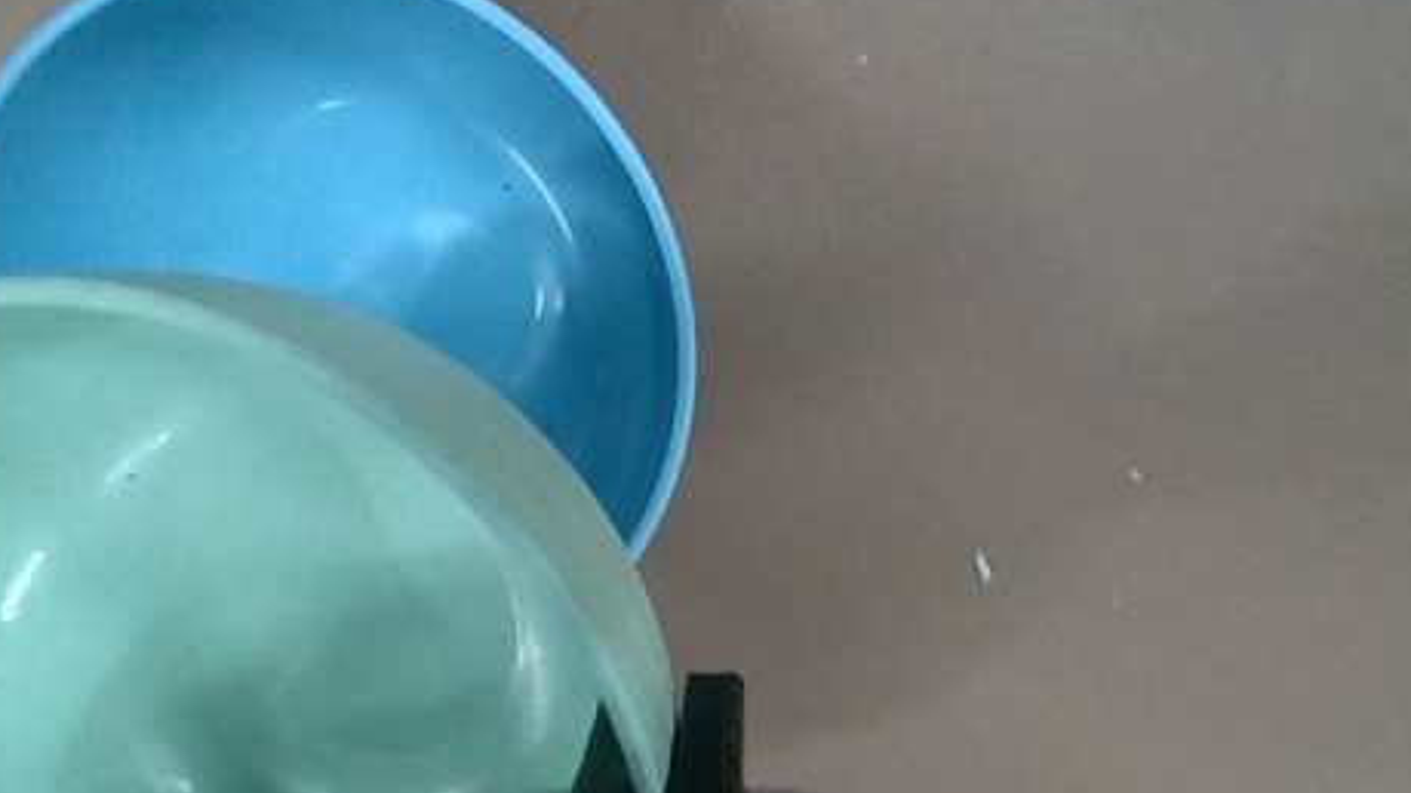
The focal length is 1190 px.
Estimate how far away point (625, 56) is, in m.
0.239
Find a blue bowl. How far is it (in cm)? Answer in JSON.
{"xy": [345, 225], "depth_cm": 24.1}
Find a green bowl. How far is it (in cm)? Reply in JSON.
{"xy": [164, 643], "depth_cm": 18.5}
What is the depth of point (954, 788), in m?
0.265
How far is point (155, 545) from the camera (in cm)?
18.2
